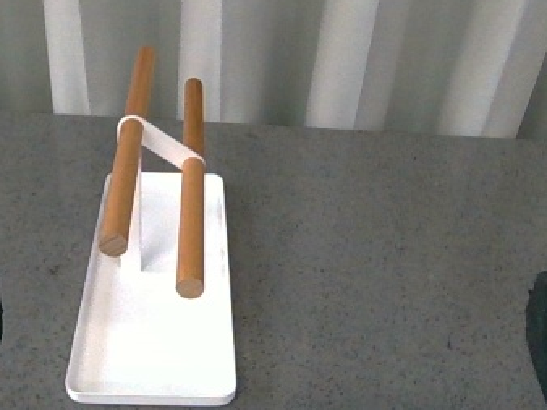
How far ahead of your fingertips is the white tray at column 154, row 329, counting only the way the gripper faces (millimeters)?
Approximately 250 millimeters.
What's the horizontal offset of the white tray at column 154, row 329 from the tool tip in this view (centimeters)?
4.0 centimeters to the left or so.
